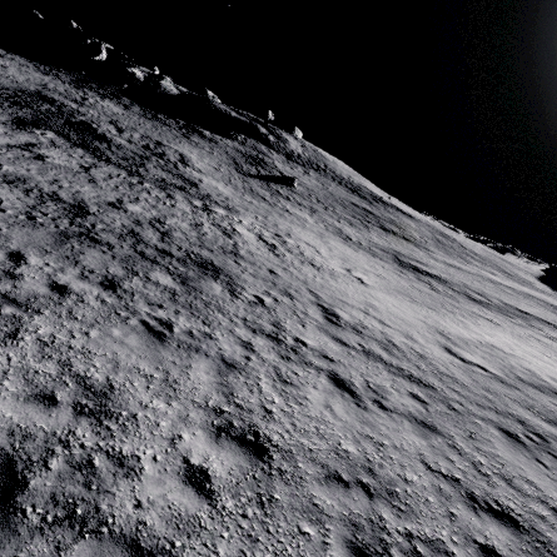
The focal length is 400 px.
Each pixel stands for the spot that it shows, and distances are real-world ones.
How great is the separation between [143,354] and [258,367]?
2.18 meters

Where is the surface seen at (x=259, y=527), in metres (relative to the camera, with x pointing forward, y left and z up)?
(4.63, 0.19, -2.87)

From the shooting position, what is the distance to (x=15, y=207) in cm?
1349

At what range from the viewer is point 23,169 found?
1847 centimetres

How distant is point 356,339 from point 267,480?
667cm

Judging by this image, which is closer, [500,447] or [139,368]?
[139,368]

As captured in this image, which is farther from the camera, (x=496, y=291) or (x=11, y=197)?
(x=496, y=291)

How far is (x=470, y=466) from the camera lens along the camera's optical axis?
6939 millimetres

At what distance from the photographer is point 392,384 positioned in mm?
9295

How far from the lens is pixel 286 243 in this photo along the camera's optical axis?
22234 mm

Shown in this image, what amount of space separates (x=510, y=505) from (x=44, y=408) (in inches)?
281

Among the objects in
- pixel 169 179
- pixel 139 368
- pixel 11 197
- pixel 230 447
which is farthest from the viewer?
pixel 169 179

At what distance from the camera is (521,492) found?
6.60 metres

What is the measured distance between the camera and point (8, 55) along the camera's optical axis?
4945cm

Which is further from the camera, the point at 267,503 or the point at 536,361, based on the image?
the point at 536,361

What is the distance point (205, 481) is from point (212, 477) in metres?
0.10

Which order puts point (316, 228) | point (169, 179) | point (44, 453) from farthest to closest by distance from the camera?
point (316, 228)
point (169, 179)
point (44, 453)

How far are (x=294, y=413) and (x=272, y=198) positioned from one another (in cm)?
3057

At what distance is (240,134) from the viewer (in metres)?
60.2

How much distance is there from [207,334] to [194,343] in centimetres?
59

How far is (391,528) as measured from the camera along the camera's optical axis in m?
5.10

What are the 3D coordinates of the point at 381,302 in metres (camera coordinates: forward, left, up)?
(17.13, -4.56, -1.05)

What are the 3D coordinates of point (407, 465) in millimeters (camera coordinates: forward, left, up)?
(6448, -2178, -3127)
